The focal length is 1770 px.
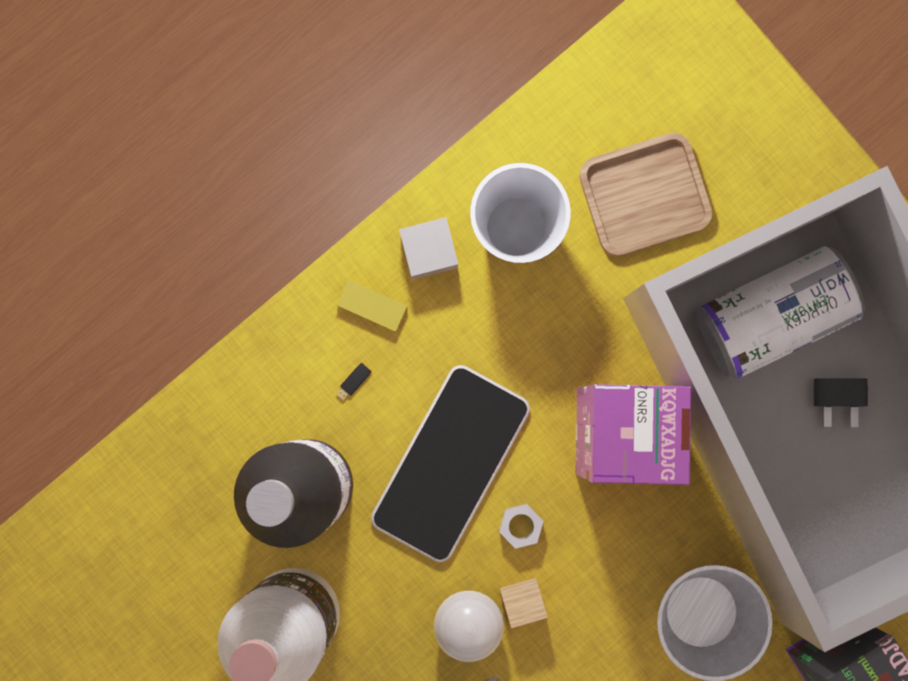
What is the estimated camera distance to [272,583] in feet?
4.365

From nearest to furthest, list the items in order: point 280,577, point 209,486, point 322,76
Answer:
point 280,577 < point 209,486 < point 322,76

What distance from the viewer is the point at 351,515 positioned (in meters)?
1.467

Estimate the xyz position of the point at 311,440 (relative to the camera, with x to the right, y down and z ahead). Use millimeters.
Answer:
(-116, 81, 1444)

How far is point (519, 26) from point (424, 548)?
1.108 m

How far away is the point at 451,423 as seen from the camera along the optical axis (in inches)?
57.53

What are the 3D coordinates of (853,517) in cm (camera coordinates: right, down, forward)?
(33.1, 14.6, 146.3)

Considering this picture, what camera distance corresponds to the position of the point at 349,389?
1465 millimetres

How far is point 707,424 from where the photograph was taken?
4.359 ft

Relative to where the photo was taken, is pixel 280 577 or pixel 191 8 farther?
pixel 191 8

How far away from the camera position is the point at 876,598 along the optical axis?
1.327 metres

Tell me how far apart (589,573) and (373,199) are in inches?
39.91

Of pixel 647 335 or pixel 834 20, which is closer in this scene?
pixel 647 335

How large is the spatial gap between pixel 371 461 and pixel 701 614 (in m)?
0.300

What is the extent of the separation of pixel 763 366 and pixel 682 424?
21.3 centimetres

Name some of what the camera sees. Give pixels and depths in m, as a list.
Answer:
- can (781, 312): 1.404 m
- cube (523, 602): 1.433 m

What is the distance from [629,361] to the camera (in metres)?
1.471

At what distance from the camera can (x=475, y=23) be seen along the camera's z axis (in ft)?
7.828
